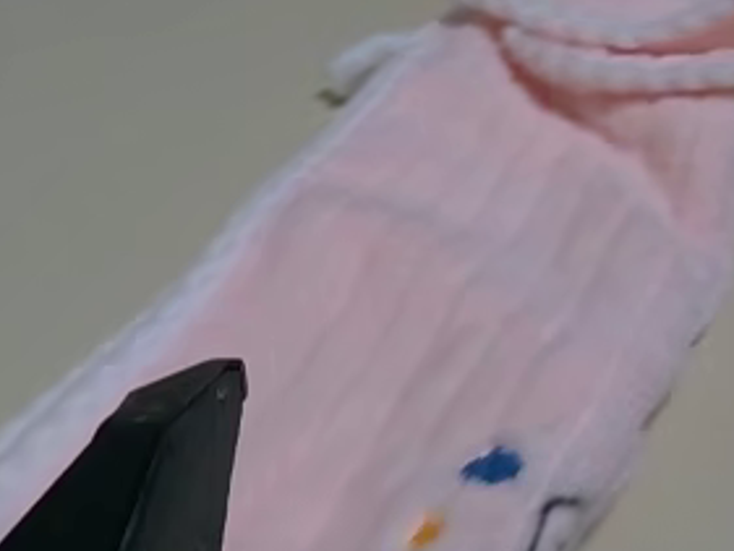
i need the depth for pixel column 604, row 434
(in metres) 0.20 m
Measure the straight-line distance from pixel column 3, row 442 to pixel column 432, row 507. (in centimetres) 10 cm
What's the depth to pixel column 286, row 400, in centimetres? 21 cm
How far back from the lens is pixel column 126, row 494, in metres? 0.09 m
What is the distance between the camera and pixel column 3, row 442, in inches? 9 in
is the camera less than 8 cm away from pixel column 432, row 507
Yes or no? no
